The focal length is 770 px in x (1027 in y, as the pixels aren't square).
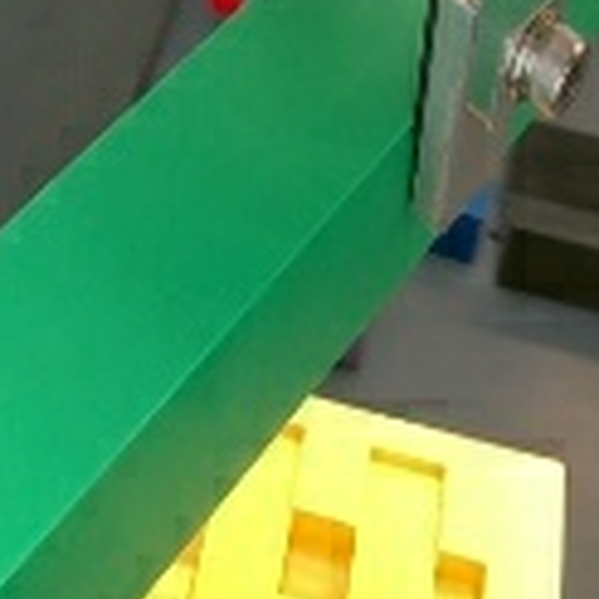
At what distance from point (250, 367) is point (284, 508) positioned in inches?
10.56

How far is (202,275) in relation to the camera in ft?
0.410

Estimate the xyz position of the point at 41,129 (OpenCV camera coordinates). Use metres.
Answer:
(-0.168, -0.084, 0.496)

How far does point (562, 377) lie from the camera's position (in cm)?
47.2

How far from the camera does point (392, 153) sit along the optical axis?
0.136m

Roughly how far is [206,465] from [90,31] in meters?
0.458

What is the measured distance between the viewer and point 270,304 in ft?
0.415

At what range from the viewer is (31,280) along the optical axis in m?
0.123

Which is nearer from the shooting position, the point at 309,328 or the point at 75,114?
the point at 309,328

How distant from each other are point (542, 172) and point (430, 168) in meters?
0.413

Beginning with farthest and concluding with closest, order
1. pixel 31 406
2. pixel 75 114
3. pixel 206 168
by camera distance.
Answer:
1. pixel 75 114
2. pixel 206 168
3. pixel 31 406

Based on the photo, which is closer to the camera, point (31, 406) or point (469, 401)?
point (31, 406)

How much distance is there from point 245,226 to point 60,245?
0.030 meters

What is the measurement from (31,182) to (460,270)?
28.1cm

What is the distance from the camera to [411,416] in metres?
0.461

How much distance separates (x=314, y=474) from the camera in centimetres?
38.7

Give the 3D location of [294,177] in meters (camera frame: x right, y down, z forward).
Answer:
(-0.001, -0.016, 0.133)

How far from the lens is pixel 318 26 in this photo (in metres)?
0.149

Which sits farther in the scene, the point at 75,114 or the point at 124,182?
the point at 75,114

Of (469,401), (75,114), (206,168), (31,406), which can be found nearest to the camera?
(31,406)

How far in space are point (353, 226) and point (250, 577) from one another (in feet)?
0.870

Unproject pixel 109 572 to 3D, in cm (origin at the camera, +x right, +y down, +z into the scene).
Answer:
(-3.0, 3.3, 12.4)

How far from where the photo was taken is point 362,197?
135 mm
